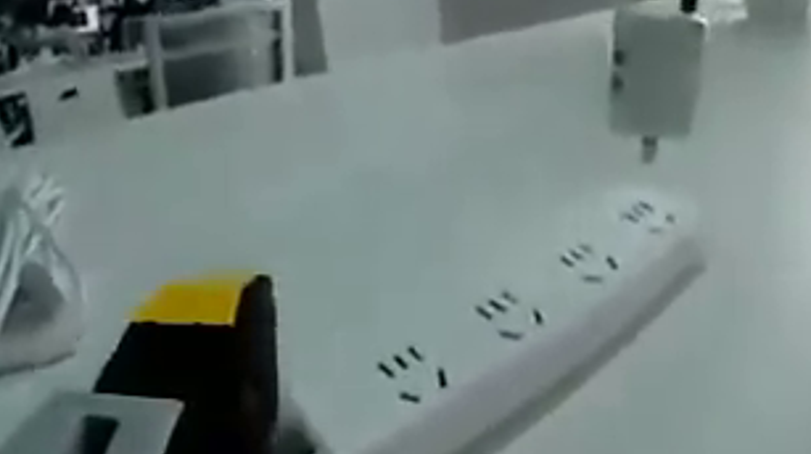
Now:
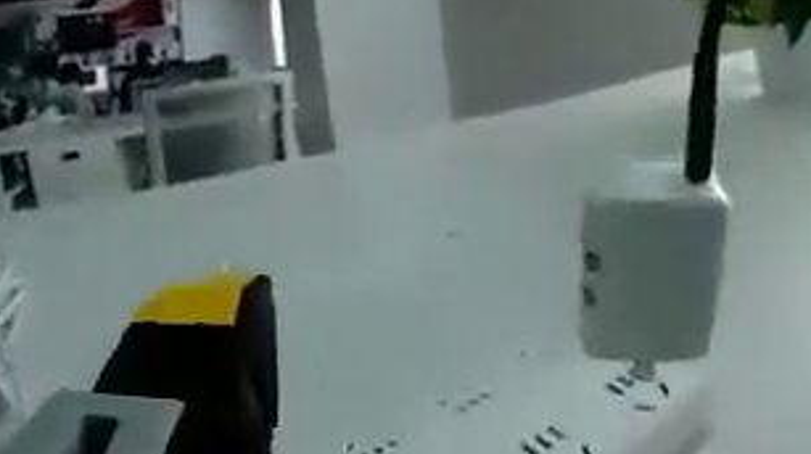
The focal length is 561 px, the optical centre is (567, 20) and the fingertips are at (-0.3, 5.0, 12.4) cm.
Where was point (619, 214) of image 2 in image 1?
[635, 22]
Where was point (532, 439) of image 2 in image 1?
[567, 252]
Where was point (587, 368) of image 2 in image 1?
[605, 197]
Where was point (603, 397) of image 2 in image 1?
[621, 223]
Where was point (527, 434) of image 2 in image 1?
[562, 248]
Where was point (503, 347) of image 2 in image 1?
[505, 227]
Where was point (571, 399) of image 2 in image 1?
[594, 226]
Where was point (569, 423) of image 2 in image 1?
[593, 242]
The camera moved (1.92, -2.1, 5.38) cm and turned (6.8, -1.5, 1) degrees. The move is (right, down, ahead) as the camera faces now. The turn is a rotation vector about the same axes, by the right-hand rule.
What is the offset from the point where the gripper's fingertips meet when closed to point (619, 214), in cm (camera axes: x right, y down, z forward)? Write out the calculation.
Same point in image 1: (635, 22)
Lens distortion: small
With the camera's turn undone = (635, 22) rotated by (-6.8, 1.5, -1) degrees = (651, 88)
Shift in y = 88 − 214 = -126 px
Pixels from centre = 88 − 20 = 68 px
Depth = (focal length × move down − pixels from centre × move ahead) / shift = (561 × (-2.1) − 68 × 5.38) / (-126) = (-1178.1 − 365.84) / (-126) = -1543.94 / (-126) = 12.3 cm
Right of the camera ≈ 1.2 cm
Down from the camera ≈ 4.4 cm
From the fingertips = (right, down, depth) − fingertips = (1.2, 4.4, 12.3) − (-0.3, 5.0, 12.4) = (1.5, -0.6, -0.1) cm
Between the fingers? yes
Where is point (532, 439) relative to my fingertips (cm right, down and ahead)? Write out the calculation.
Same point in image 1: (567, 252)
Lens distortion: too large to triangulate
Estimated depth ≈ 15.3 cm
Right of the camera ≈ -1.2 cm
Down from the camera ≈ 14.4 cm
From the fingertips = (right, down, depth) − fingertips = (-1.2, 14.4, 15.3) − (-0.3, 5.0, 12.4) = (-0.9, 9.4, 2.9) cm
Between the fingers? no
